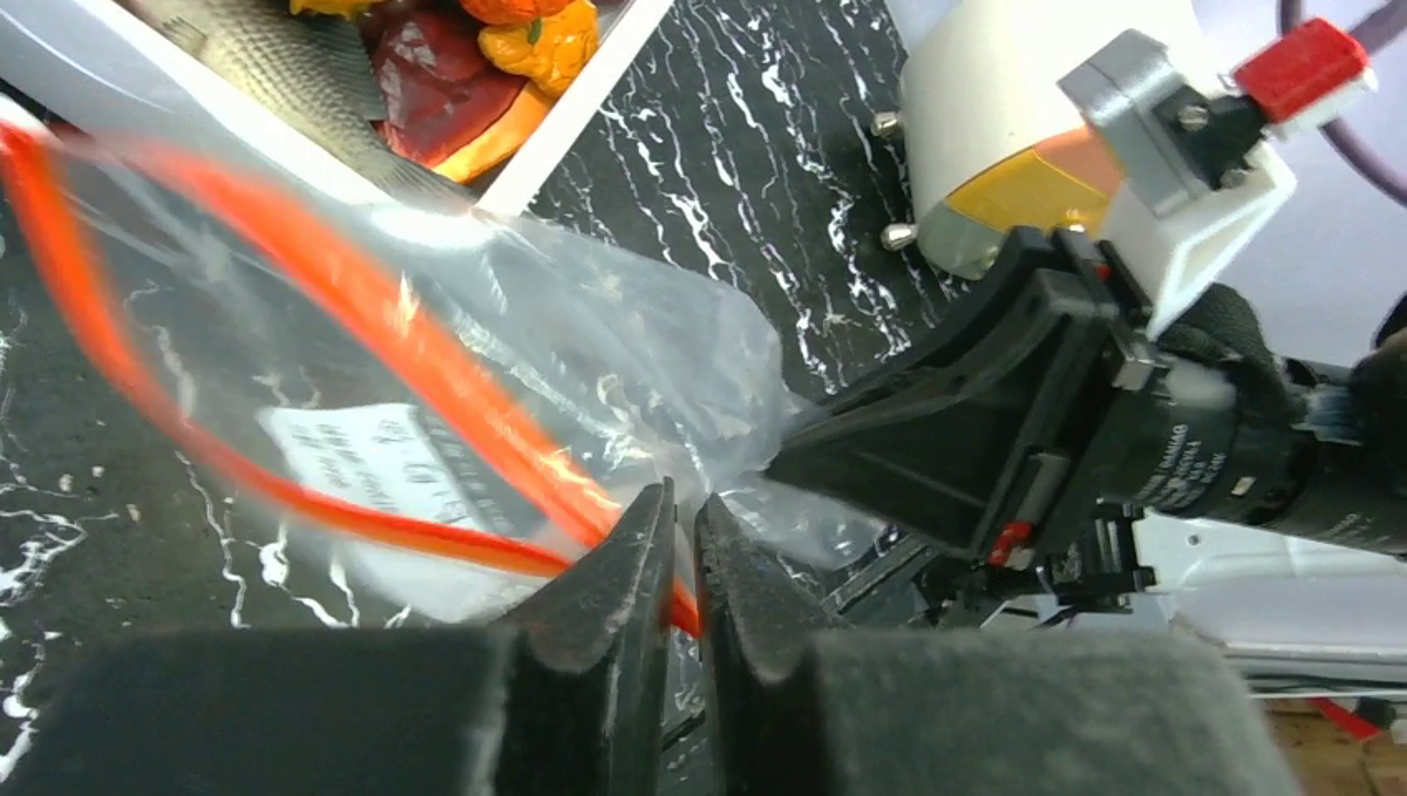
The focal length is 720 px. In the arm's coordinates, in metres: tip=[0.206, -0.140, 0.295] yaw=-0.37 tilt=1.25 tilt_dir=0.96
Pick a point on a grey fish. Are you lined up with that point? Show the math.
Grey fish: at (286, 57)
Going straight down, the gripper lands at: (378, 572)
Error right in the picture ≈ -0.086 m
Error up in the picture ≈ 0.214 m
Picture right, in the arm's axes = (cos(yaw), sin(yaw)) = (cos(-0.37), sin(-0.37)) = (0.932, -0.362)
Picture up, in the arm's axes = (-sin(yaw), cos(yaw)) = (0.362, 0.932)
Move = error right × picture right + error up × picture up = -0.086 × (0.932, -0.362) + 0.214 × (0.362, 0.932) = (-0.003, 0.231) m
New position = tip + move = (0.206, -0.140) + (-0.003, 0.231) = (0.203, 0.091) m
Distance to move = √((-0.003)² + 0.231²) = 0.231 m
Lined up (within 0.02 m)? 0.231 ≥ 0.02, so no
